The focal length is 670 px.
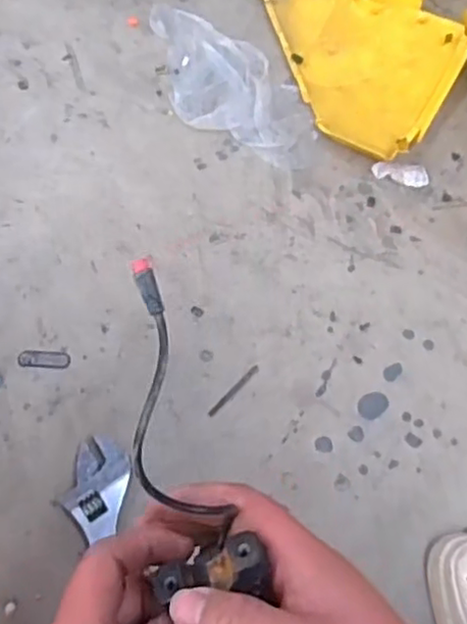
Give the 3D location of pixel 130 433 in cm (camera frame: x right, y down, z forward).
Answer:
(-13.6, 15.8, 88.6)

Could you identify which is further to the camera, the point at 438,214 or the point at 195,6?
the point at 195,6

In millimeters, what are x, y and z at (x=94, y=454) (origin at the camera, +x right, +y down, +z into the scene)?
(-174, 177, 845)

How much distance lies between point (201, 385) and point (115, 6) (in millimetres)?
776

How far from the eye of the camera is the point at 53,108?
1114 mm

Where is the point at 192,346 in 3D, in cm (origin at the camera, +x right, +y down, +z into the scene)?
(-5.8, 4.7, 93.1)

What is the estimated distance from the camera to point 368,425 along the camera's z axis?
905 millimetres

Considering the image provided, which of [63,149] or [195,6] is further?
[195,6]

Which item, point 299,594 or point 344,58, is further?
point 344,58

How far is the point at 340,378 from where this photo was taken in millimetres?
928

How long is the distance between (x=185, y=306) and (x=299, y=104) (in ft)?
1.433

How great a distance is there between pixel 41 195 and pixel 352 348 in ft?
1.745

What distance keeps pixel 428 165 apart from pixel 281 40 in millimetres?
360

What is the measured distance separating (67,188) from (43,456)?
1.398ft

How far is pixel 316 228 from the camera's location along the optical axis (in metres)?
1.041

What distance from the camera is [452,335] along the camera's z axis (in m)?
0.968

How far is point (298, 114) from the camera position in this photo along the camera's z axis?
1131 millimetres

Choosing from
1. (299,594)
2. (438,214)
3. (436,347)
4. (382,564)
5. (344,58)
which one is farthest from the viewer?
(344,58)

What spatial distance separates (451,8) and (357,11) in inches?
8.15

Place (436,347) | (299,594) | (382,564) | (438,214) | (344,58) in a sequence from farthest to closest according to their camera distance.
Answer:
(344,58) > (438,214) > (436,347) > (382,564) > (299,594)

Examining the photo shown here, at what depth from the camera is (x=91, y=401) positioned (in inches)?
35.14

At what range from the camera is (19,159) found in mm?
1069

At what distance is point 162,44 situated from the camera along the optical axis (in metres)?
1.189
